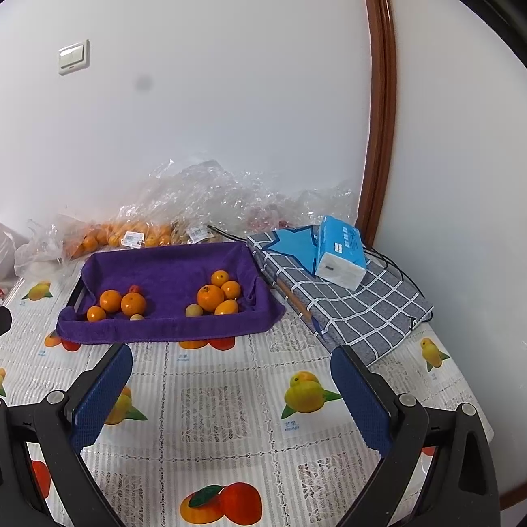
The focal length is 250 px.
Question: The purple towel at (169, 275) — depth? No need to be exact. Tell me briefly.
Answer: 47 centimetres from the camera.

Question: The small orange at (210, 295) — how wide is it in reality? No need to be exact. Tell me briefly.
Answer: 4 centimetres wide.

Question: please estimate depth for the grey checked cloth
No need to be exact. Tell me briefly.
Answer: It's about 36 centimetres away.

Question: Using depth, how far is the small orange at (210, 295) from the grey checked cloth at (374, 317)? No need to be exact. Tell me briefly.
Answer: About 27 centimetres apart.

